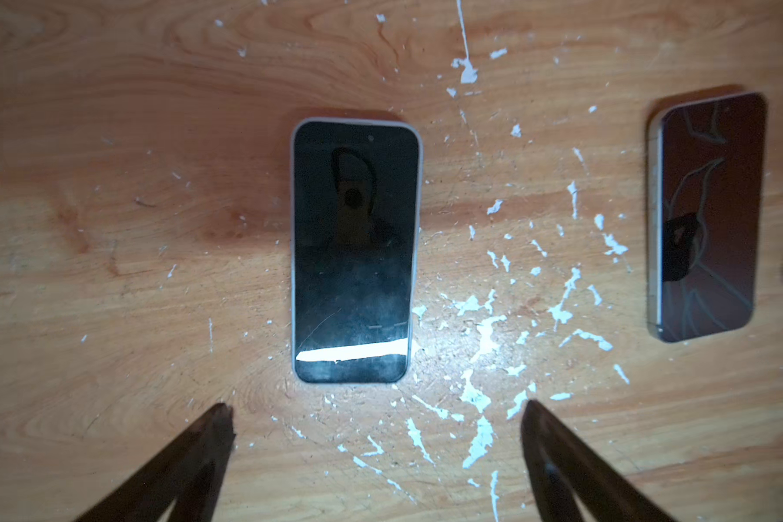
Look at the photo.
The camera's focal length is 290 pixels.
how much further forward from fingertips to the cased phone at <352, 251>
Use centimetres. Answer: 9.4 cm more.
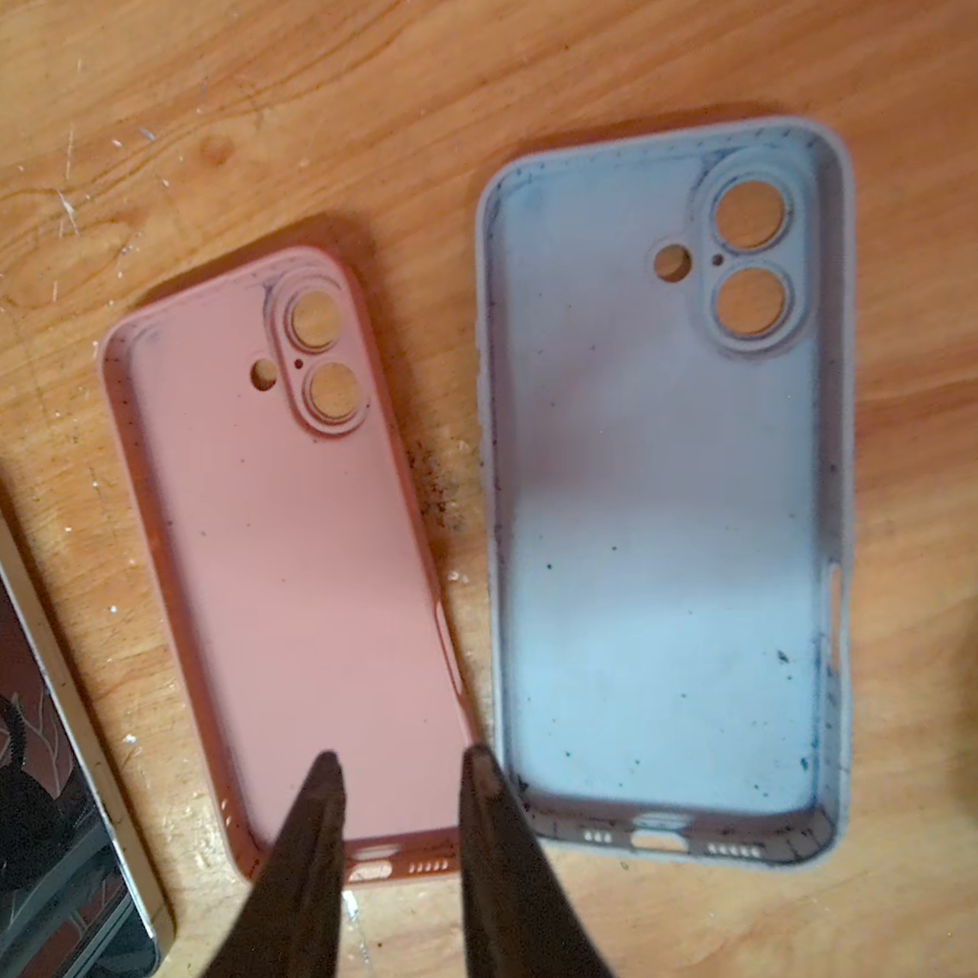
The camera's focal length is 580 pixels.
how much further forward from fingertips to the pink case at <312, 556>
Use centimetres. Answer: 6.2 cm more.
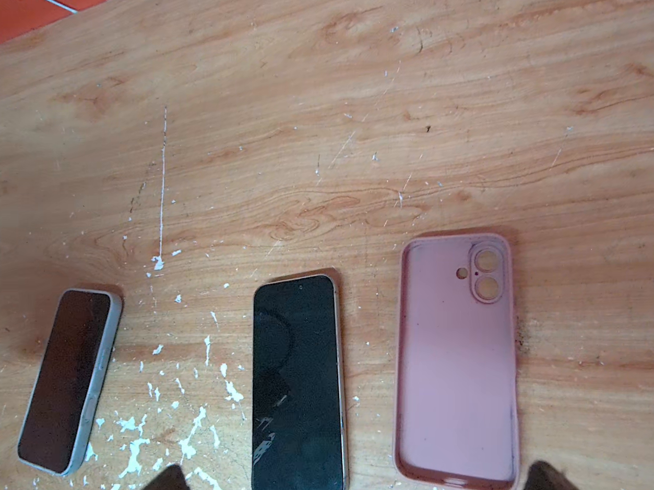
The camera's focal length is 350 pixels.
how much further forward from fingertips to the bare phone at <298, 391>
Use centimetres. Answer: 13.1 cm more.
